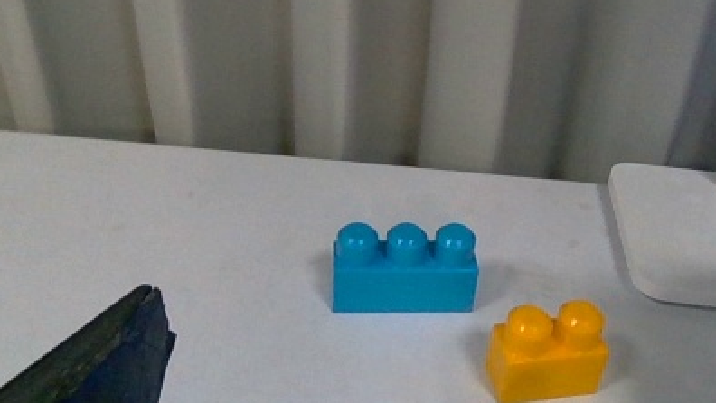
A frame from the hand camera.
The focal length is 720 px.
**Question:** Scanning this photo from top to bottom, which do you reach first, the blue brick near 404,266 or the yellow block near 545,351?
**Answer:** the blue brick

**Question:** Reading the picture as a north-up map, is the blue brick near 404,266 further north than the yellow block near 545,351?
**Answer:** yes

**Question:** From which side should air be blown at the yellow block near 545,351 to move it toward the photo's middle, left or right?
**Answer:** right

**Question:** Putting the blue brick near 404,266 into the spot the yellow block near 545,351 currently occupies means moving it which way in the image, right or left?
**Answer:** right

